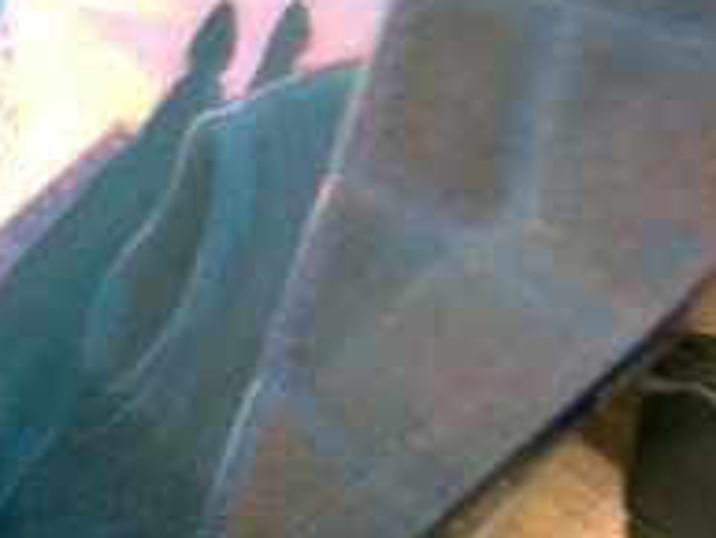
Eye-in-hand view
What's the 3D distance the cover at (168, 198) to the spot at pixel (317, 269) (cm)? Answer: 3.0
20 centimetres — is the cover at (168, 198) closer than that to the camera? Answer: yes
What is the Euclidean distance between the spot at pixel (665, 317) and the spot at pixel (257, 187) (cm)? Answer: 4.7
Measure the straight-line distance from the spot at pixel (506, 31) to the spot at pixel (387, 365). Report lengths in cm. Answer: 4.5
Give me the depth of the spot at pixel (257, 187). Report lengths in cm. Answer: 9.9
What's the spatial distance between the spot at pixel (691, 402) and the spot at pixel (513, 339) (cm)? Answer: 1.7
